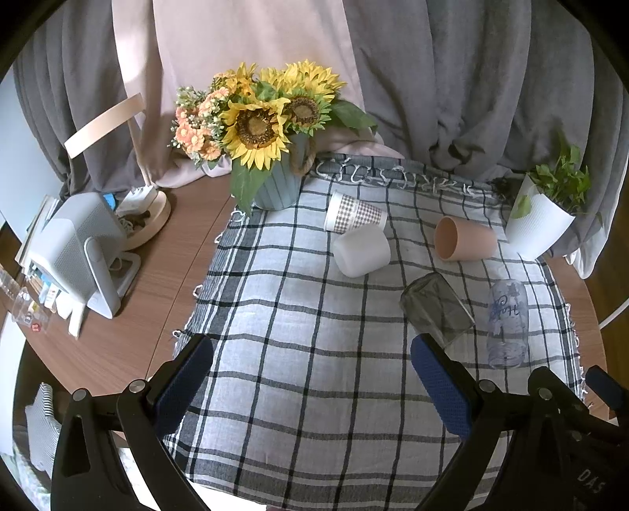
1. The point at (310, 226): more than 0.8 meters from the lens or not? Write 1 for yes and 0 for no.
0
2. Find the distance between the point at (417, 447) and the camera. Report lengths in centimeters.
roughly 20.8 centimeters
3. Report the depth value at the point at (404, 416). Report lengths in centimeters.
roughly 23.5 centimeters
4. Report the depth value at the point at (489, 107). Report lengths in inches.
roughly 11.7 inches
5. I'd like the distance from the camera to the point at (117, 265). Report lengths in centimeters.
roughly 38.4 centimeters
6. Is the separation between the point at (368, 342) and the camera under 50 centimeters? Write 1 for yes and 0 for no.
1
